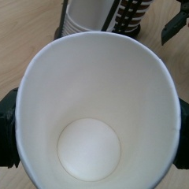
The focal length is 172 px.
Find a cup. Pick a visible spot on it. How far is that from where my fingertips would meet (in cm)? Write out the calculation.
Where the fingertips would meet: at (85, 97), depth ≈ 11.2 cm
Cup: at (98, 114), depth ≈ 12.6 cm
Ahead = object depth - fingertip depth = 12.6 - 11.2 = 1.4 cm
Right of the fingertips ≈ 1.1 cm
Down from the fingertips ≈ 1.3 cm
Straight-line distance = √(ahead² + right² + down²) = √(1.4² + 1.1² + 1.3²) = 2.2 cm
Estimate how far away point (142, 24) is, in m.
0.38
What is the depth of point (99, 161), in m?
0.11
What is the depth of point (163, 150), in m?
0.07
